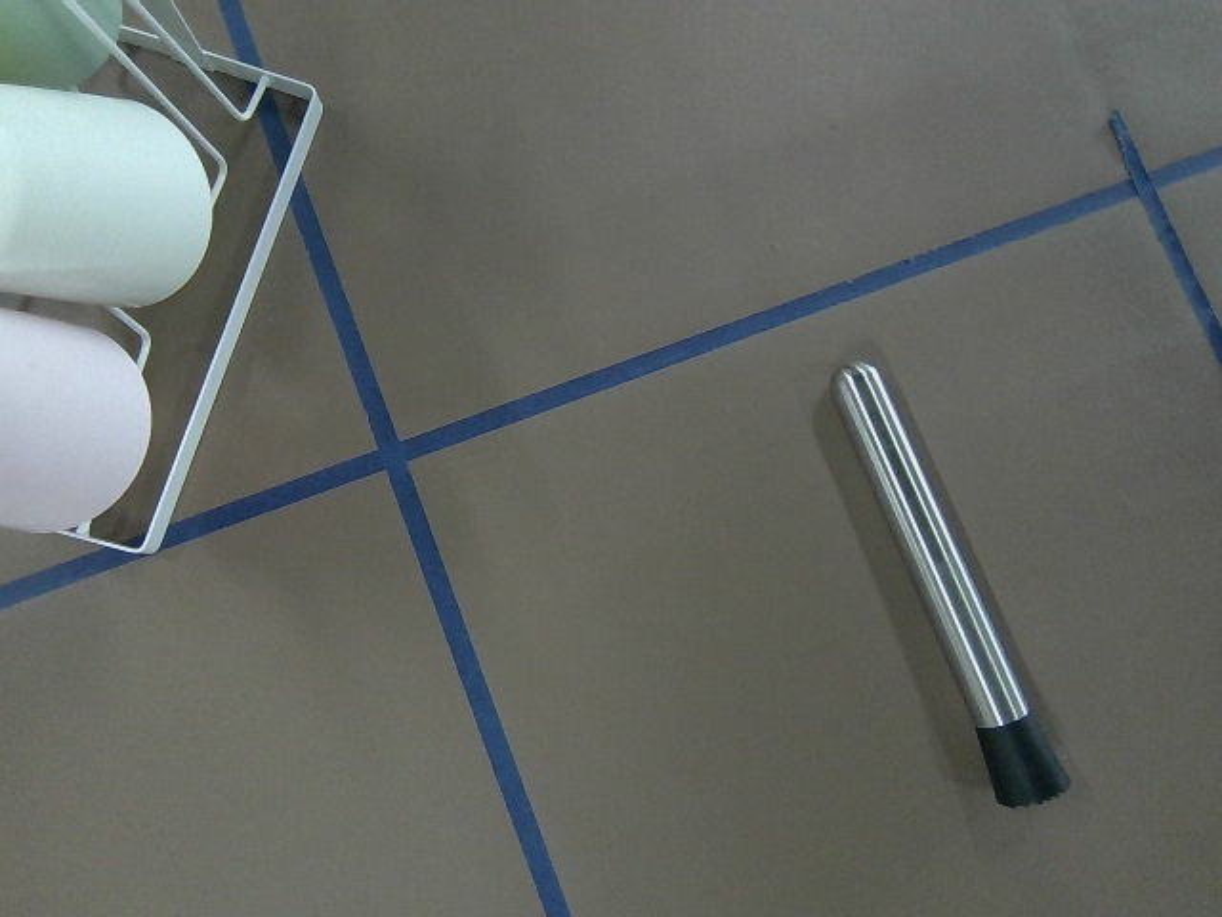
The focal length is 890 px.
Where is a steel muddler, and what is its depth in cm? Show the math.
Pixel: (948, 572)
Edges: (859, 361), (1038, 802)
Span in the image = √((1038 − 859)² + (802 − 361)²) = 476 px
True span ≈ 21.3 cm
Depth = focal length × true span ÷ span in the image = 890 × 21.3 ÷ 476 = 39.8 cm
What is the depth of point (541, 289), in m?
0.424
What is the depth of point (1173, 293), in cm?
44.9
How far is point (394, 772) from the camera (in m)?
0.388
